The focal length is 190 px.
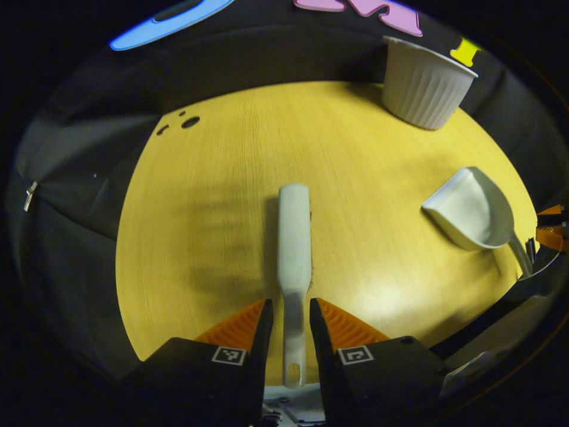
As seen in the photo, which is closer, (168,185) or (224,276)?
(224,276)

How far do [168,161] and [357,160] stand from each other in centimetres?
35.8

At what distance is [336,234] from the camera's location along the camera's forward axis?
0.777ft

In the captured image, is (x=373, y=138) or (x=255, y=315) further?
(x=373, y=138)

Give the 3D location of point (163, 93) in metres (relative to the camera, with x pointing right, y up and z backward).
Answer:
(-0.306, 0.346, -0.309)

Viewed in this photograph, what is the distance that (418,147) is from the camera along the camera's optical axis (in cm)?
28.4

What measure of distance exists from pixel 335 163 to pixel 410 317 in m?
0.286

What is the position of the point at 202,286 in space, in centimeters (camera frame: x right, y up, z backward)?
(-11.2, -11.2, -22.3)

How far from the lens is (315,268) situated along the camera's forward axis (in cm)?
22.1

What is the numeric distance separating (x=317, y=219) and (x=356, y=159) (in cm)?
13.7

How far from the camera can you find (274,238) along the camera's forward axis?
0.246m

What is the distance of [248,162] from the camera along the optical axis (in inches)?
11.85

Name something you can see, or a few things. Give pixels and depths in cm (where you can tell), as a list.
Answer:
- white small broom (294, 237): 17.5 cm
- yellow round desktop (369, 148): 29.1 cm
- dustpan (470, 207)

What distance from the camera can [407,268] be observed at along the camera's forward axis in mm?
207

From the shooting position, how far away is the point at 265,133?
0.329 metres

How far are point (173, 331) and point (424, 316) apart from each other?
36.4 cm

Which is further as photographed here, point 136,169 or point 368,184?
point 136,169

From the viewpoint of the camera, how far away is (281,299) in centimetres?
20.8
